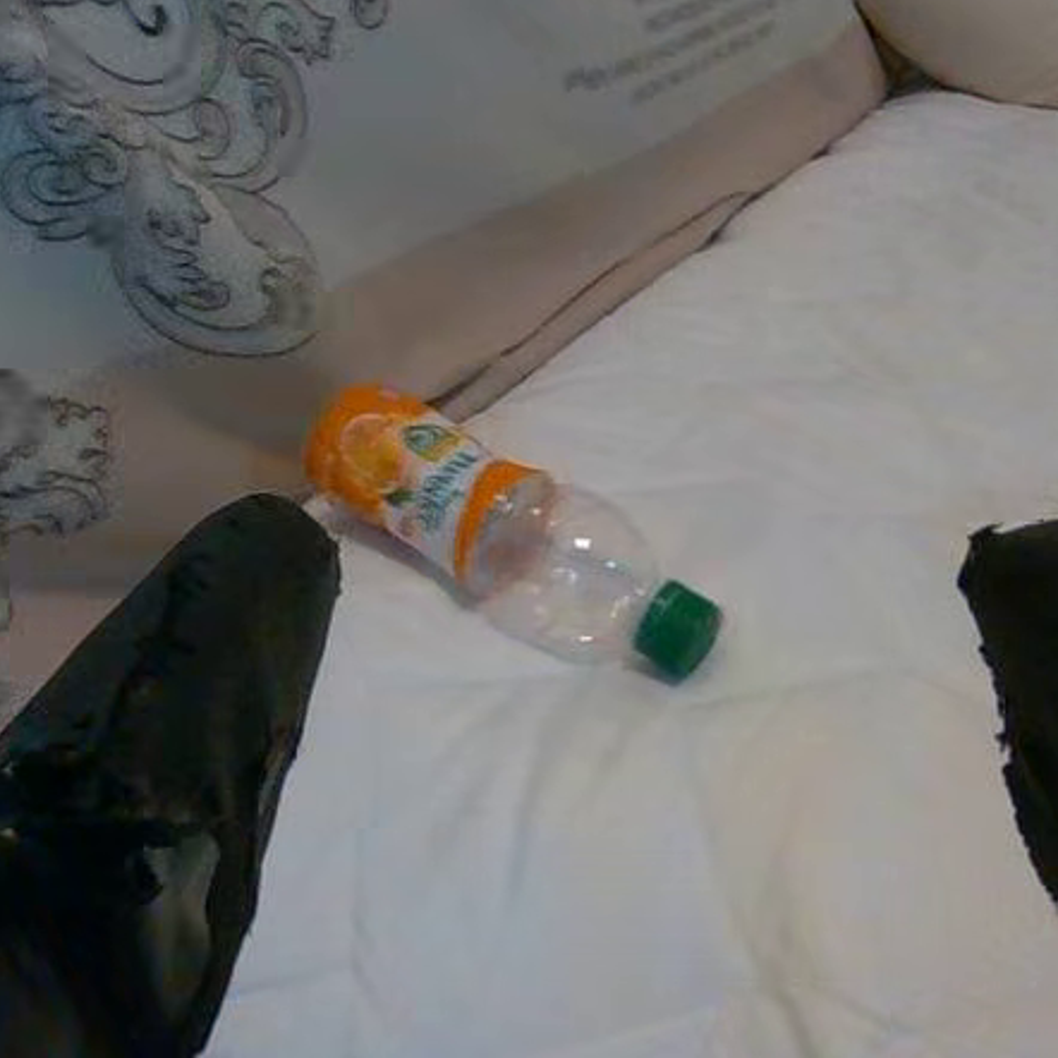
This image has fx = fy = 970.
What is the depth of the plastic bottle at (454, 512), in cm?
38.3
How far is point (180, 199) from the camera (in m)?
0.354
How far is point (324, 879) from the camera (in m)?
0.288
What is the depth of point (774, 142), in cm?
79.5
